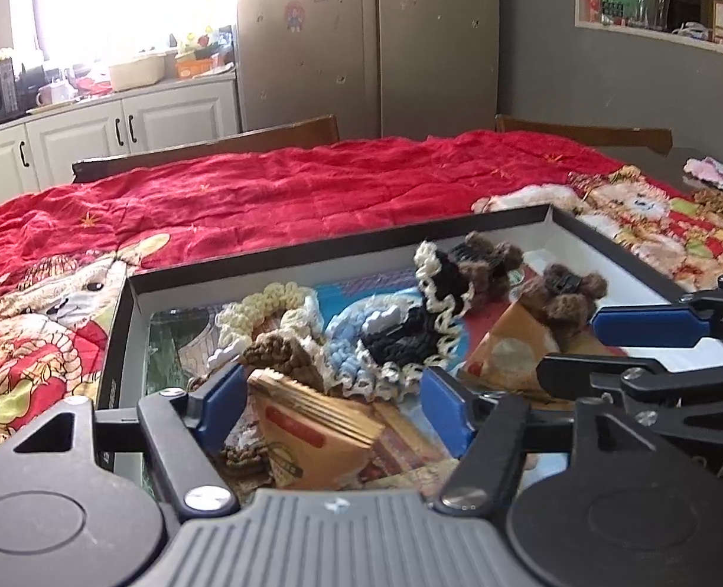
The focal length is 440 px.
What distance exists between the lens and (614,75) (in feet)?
3.25

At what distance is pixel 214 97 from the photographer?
1.50 metres

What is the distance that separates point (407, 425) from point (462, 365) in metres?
0.05

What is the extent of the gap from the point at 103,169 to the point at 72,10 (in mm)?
1696

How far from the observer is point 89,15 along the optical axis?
1478mm

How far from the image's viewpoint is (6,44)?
130.2 cm

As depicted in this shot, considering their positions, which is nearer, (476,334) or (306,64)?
(476,334)

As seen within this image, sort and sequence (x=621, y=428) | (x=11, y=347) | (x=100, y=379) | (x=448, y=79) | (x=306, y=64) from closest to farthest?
(x=621, y=428), (x=100, y=379), (x=11, y=347), (x=306, y=64), (x=448, y=79)

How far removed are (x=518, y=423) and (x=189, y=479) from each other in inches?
2.63

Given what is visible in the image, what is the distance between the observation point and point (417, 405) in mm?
205

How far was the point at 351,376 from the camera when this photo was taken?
0.679 ft

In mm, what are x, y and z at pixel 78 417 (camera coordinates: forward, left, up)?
(79, 61, -28)

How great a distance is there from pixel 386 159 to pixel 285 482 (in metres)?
0.45

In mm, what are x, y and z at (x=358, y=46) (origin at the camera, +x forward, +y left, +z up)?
(1228, 1, 775)

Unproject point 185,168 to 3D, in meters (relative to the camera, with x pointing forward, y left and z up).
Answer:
(0.503, 0.220, 0.155)

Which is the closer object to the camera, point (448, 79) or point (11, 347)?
point (11, 347)

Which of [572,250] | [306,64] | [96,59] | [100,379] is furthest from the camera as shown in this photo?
[96,59]

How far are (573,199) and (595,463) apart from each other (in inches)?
16.62

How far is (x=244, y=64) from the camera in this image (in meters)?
1.17

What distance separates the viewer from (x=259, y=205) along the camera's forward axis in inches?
16.53

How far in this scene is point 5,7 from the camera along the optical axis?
120.2 cm

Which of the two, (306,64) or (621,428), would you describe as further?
(306,64)

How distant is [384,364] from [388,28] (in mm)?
1345
